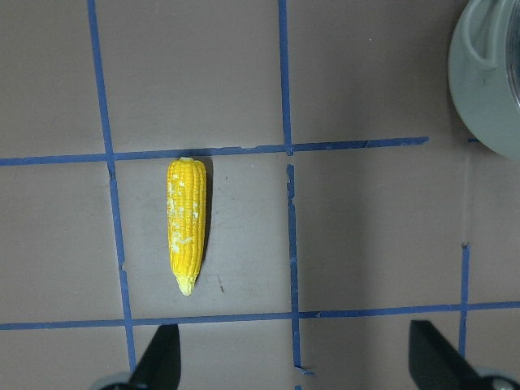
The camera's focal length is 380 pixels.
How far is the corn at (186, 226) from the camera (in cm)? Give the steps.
Physical span ≈ 18.2 cm
Edge pixels: (186, 158), (186, 295)
Apparent span = 295 − 158 = 137 px
Depth = focal length × physical span / apparent span = 380 × 18.2 / 137 = 50.5 cm
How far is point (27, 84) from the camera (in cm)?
48.2
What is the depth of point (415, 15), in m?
0.466
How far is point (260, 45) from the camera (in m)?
0.474
